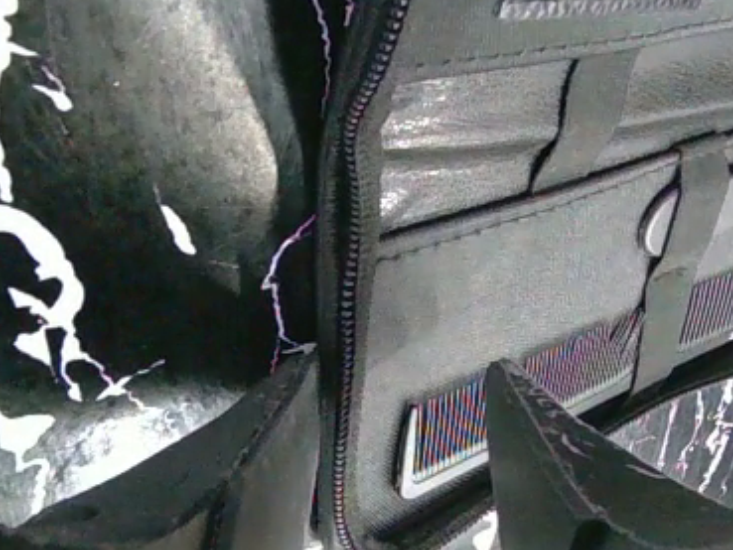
The picture puts the spot at pixel (664,362) at a depth of 9 inches.
The picture puts the spot at pixel (338,406) at a depth of 6 inches.
The picture puts the spot at pixel (28,38) at a depth of 4 inches.
The picture puts the spot at pixel (261,392) at a depth of 5 inches.
The picture puts the spot at pixel (559,316) at a depth of 7 inches.
The picture puts the spot at pixel (594,495) at a depth of 3 inches.
The distance between the lens and the spot at pixel (92,517) is 3 inches.
